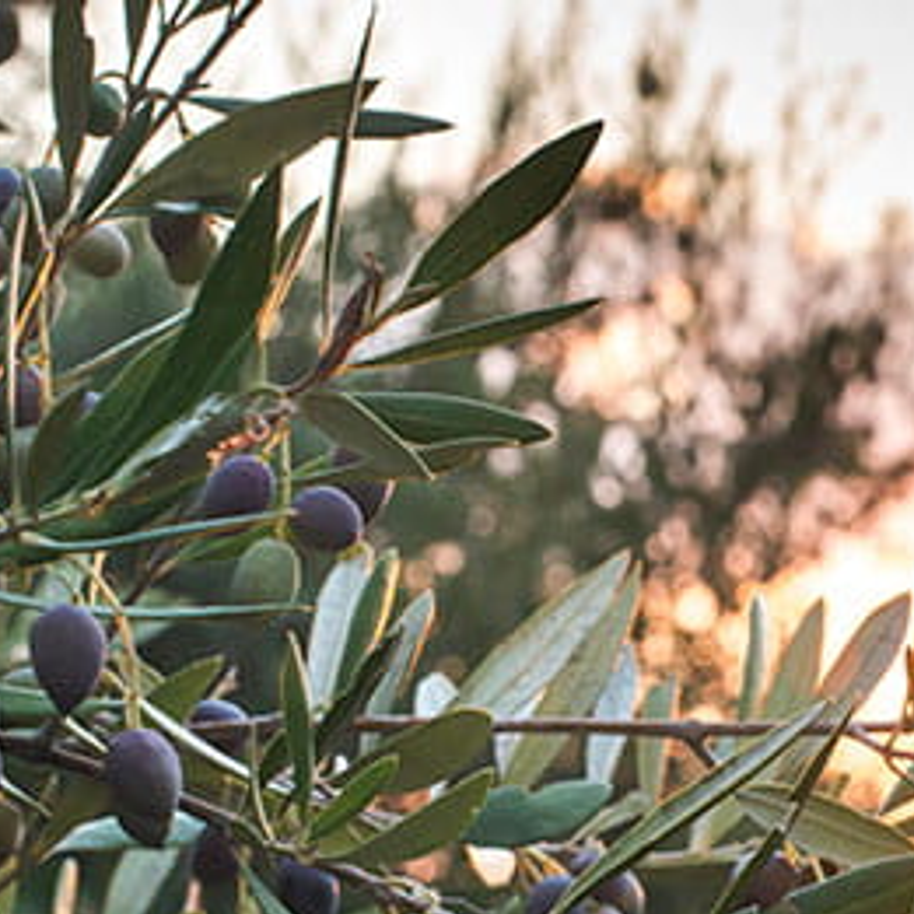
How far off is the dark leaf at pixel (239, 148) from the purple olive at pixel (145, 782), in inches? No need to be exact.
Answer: 6
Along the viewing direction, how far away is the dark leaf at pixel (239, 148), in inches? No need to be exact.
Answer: 26
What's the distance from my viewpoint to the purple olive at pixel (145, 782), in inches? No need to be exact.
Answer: 23
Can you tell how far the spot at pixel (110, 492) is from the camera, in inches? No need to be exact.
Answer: 24
